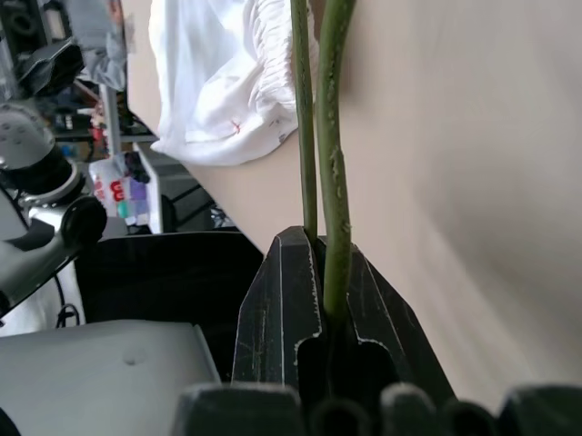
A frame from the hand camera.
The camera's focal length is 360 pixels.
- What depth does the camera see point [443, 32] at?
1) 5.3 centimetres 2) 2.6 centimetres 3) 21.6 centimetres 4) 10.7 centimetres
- 4)
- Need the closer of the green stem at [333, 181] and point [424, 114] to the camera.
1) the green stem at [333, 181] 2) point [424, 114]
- 1)
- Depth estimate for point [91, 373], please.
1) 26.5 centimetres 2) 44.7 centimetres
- 1)
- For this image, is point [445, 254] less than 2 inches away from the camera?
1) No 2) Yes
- 1)
